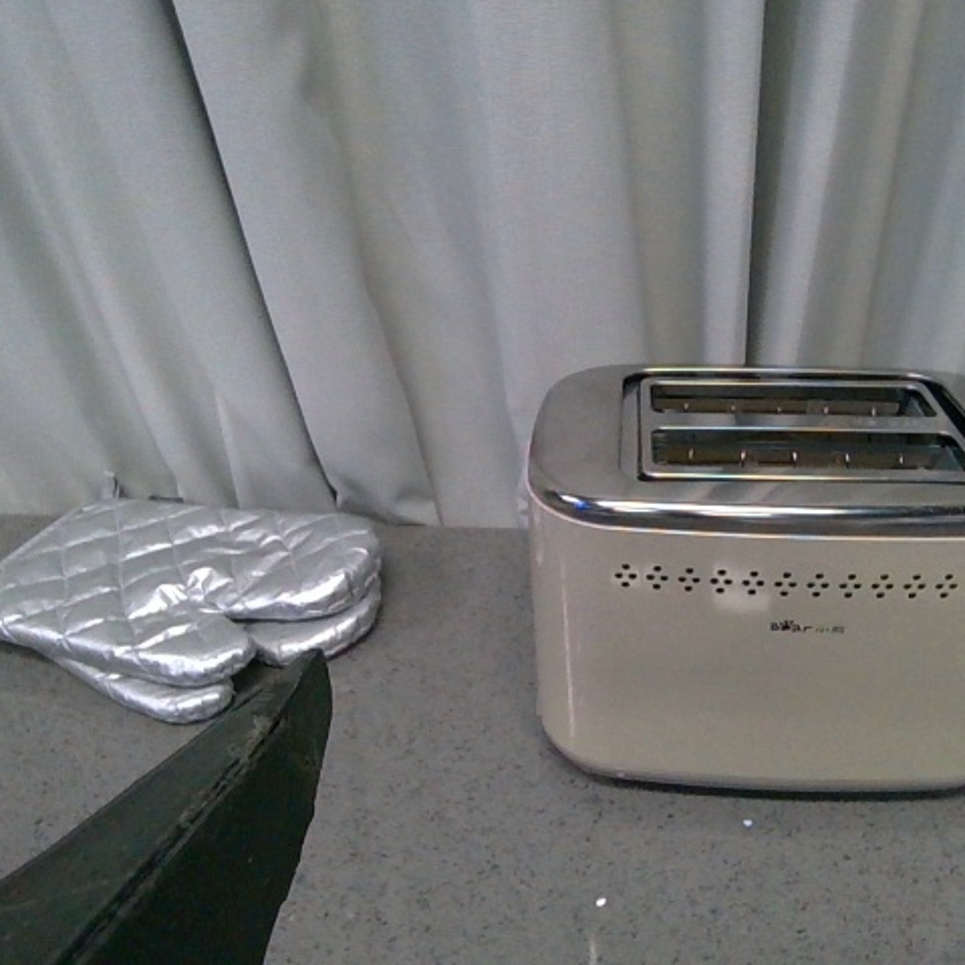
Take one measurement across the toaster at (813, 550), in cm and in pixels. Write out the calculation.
Physical size ≈ 21.9 cm
Endpoints: (810, 788), (816, 371)
Size in the image = √((816 − 810)² + (788 − 371)²) = 417 px
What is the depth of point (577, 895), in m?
0.371
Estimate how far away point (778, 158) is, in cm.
50.7
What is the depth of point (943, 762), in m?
0.390
